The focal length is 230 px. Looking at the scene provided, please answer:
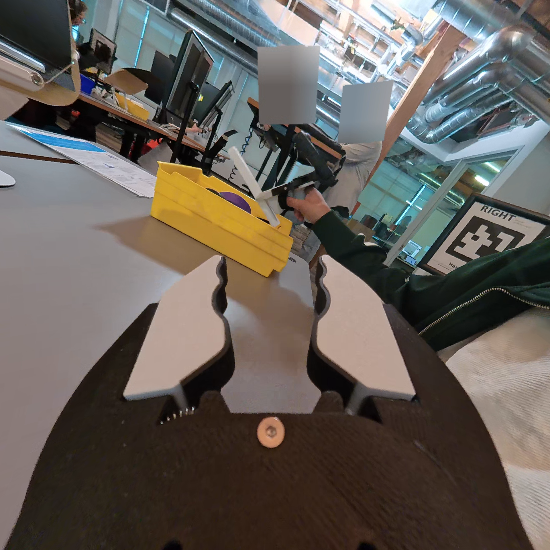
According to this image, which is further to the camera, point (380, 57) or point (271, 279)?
point (380, 57)

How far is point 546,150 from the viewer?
2297 millimetres

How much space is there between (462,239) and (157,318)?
104.8cm

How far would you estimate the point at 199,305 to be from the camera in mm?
90

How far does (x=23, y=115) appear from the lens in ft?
5.925

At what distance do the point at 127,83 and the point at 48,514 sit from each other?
119.02 inches

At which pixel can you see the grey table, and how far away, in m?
(74, 253), 0.264 m

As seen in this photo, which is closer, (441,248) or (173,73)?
(441,248)

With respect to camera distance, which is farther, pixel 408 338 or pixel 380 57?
pixel 380 57

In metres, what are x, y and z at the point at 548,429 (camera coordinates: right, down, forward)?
(0.227, 0.128, 0.191)

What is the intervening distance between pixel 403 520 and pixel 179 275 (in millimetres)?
337

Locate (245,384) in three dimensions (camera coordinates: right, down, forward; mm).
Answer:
(-29, 109, 231)

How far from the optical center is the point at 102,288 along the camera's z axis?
0.242 m

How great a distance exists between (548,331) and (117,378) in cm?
37.2

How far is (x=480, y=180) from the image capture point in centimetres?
364.6

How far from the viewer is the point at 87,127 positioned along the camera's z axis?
90.63 inches

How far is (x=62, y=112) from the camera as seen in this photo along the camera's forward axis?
6.524 feet

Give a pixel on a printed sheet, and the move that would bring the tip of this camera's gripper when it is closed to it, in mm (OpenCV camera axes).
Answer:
(98, 160), offset (-437, -274, 429)

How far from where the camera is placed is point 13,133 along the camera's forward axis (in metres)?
0.461

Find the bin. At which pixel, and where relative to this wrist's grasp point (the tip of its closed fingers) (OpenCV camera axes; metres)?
[214,226], offset (-0.115, -0.084, 0.301)
